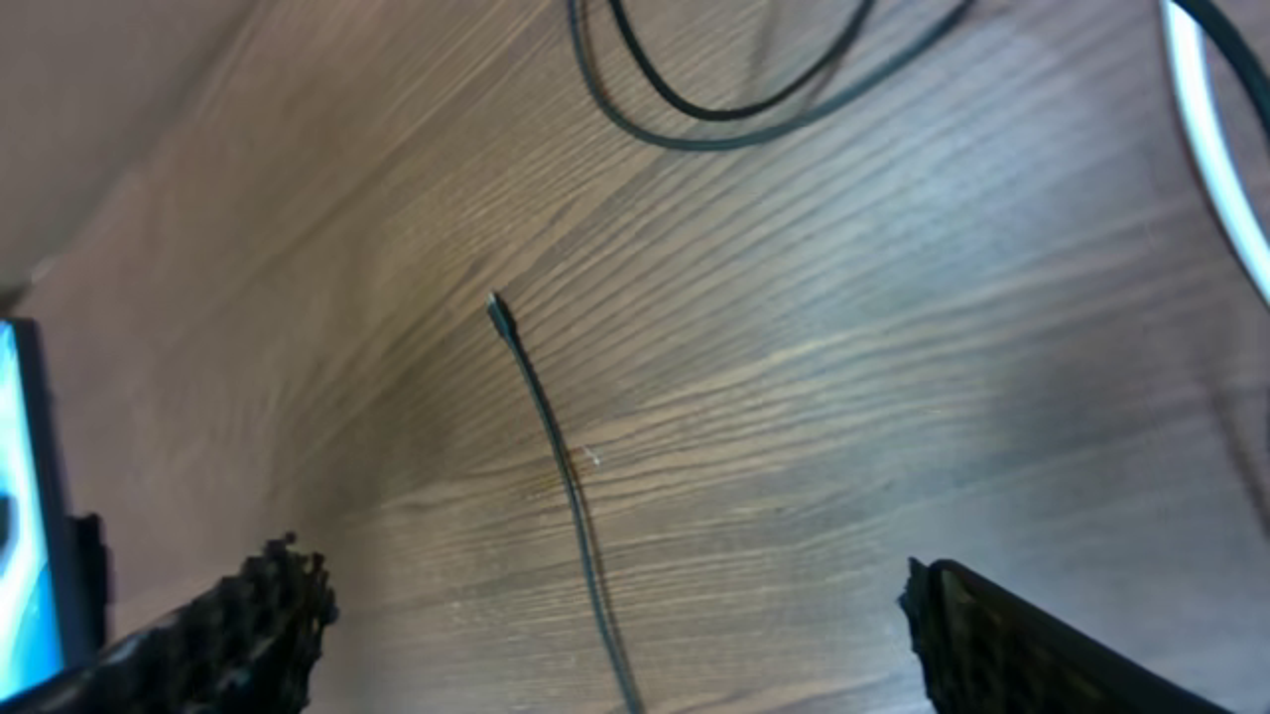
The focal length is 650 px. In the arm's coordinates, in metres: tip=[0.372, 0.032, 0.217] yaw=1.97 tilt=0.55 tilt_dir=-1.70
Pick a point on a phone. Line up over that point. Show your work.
Phone: pixel (36, 562)
Where the gripper would land: (867, 362)
Gap right in the picture ≈ -0.199 m
Gap up in the picture ≈ -0.044 m
Picture right, in the arm's axes = (cos(yaw), sin(yaw)) = (cos(1.97), sin(1.97)) = (-0.389, 0.921)
Picture up, in the arm's axes = (-sin(yaw), cos(yaw)) = (-0.921, -0.389)
Move = gap right * picture right + gap up * picture up = -0.199 * (-0.389, 0.921) + (-0.044) * (-0.921, -0.389) = (0.118, -0.166) m
Target = tip + move = (0.372, 0.032) + (0.118, -0.166) = (0.490, -0.134) m
Distance to move = sqrt(0.118^2 + (-0.166)^2) = 0.204 m
Lined up already (within 0.02 m)? 0.204 >= 0.02, so no
